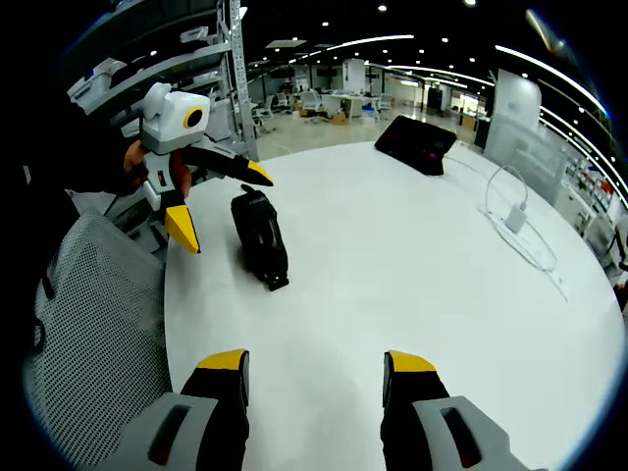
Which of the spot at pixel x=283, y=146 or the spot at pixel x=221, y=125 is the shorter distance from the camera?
the spot at pixel x=221, y=125
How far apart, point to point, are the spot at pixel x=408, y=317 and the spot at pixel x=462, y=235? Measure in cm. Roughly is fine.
approx. 18 cm
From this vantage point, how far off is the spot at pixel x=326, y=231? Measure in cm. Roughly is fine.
approx. 29 cm
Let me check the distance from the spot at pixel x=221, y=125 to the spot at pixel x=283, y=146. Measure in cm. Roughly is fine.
approx. 159 cm
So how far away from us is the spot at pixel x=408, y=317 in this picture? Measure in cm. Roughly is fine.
approx. 19 cm
